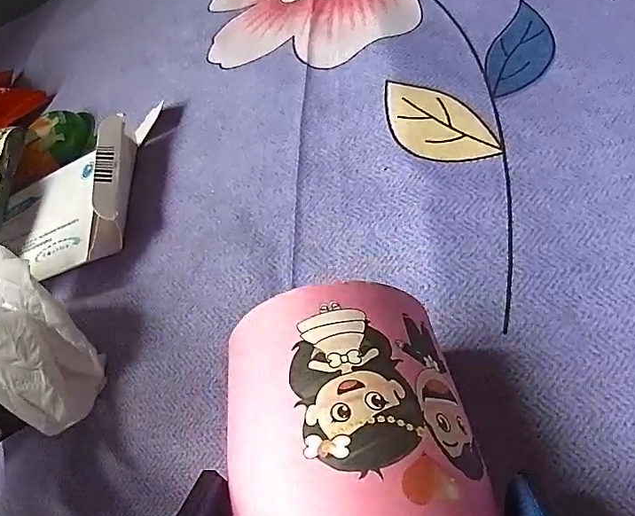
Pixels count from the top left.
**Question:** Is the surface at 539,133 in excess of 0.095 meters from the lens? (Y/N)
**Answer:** Y

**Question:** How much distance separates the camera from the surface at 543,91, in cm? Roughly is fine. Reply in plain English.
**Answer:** In camera coordinates, the surface at 543,91 has a depth of 18 centimeters.

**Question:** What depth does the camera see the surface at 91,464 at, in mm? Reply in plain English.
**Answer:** The surface at 91,464 appears at a camera distance of 187 millimeters.

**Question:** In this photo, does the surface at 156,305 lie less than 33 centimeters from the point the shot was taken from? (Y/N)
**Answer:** Y

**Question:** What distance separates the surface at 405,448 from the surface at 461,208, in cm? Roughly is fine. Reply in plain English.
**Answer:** As the crow flies, the surface at 405,448 to the surface at 461,208 is 10 centimeters.

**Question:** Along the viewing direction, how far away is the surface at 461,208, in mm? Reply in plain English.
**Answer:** In camera coordinates, the surface at 461,208 has a depth of 173 millimeters.

